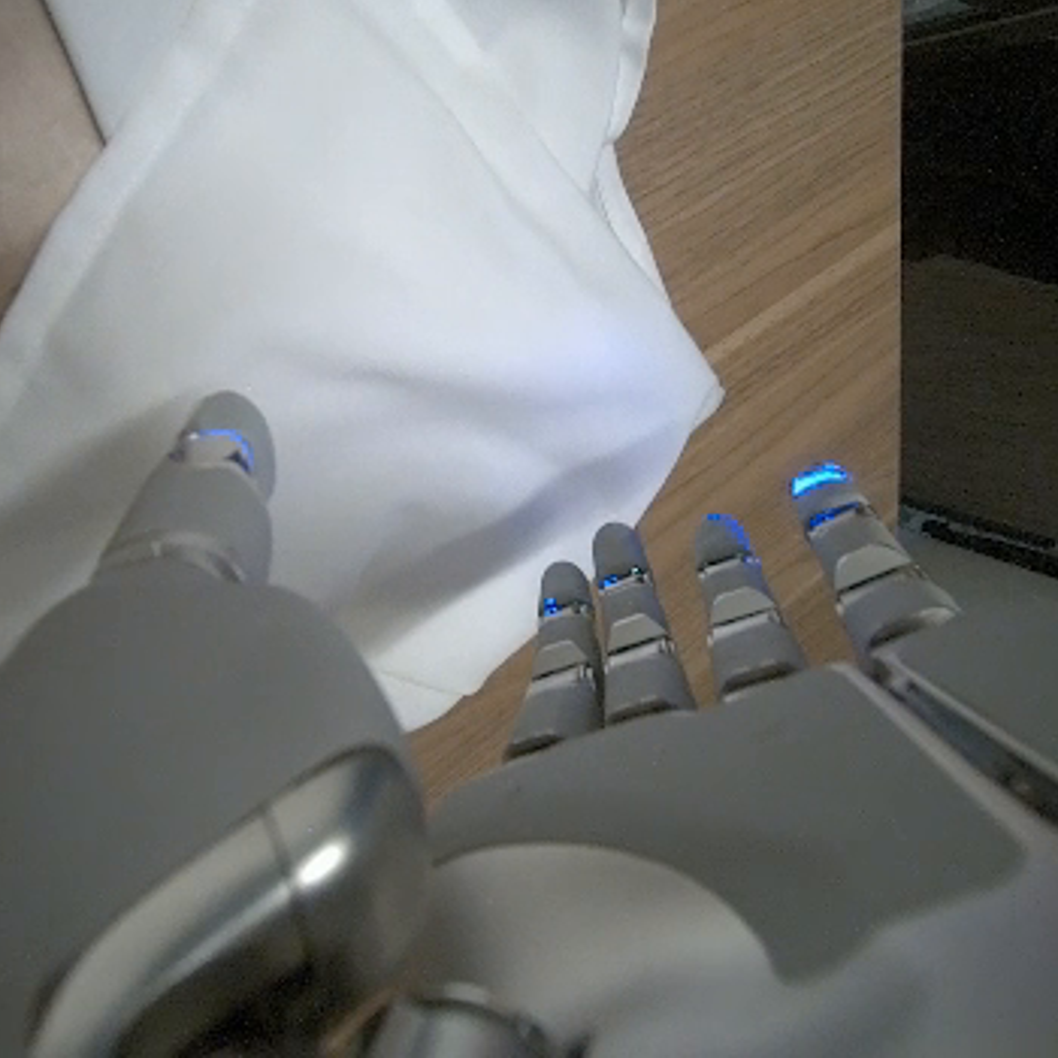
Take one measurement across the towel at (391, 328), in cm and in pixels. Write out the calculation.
Physical size ≈ 22.2 cm
Opposite edges: (29, 278), (714, 374)
Size in the image = √((714 - 29)² + (374 - 278)²) = 692 px
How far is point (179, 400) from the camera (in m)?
0.188
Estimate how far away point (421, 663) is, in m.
0.260
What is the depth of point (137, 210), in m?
0.181
